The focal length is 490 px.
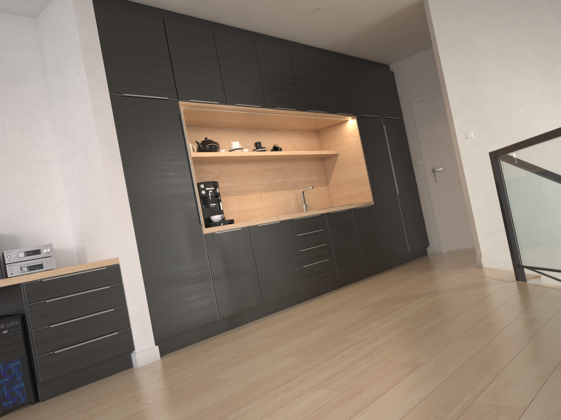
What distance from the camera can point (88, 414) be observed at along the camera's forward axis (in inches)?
95.7

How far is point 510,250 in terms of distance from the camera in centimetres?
370

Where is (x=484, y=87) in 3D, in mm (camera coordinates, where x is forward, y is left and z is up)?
(4726, -1985, 1191)

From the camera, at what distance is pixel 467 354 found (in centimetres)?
223

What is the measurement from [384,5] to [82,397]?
14.0ft

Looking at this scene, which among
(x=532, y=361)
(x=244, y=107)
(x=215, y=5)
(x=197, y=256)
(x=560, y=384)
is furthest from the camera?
(x=244, y=107)

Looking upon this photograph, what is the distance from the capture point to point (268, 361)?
276 cm

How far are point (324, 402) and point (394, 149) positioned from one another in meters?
4.90

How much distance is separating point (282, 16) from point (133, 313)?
3.02m

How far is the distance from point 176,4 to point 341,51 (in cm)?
247

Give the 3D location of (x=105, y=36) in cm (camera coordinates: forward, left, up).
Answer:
(351, 127, 126)

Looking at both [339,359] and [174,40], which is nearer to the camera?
[339,359]

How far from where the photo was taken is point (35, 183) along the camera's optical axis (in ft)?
11.7

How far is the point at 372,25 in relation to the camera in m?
5.25

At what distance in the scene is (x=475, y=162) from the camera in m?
4.68

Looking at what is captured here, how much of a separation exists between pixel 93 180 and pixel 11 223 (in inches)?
25.1

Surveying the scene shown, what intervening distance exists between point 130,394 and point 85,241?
137 cm

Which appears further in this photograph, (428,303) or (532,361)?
(428,303)

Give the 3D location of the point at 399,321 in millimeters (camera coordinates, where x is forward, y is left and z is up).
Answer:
(3118, -765, -715)

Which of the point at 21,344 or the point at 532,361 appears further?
the point at 21,344

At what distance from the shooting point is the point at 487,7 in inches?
188

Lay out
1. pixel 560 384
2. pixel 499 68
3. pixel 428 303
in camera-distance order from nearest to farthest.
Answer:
pixel 560 384, pixel 428 303, pixel 499 68

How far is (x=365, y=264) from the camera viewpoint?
5.46 m
